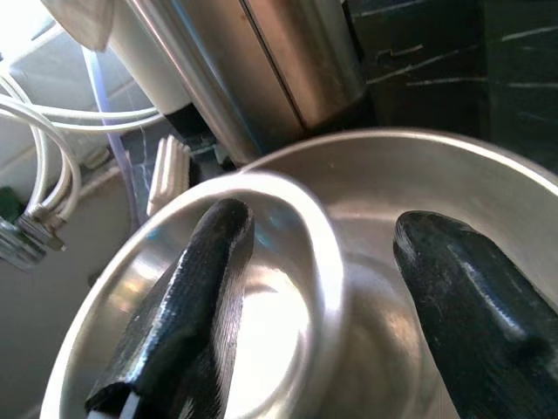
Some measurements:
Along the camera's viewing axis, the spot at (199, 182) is 27 cm out.
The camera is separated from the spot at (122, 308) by 15 cm.
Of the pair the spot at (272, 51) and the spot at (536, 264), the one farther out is the spot at (272, 51).
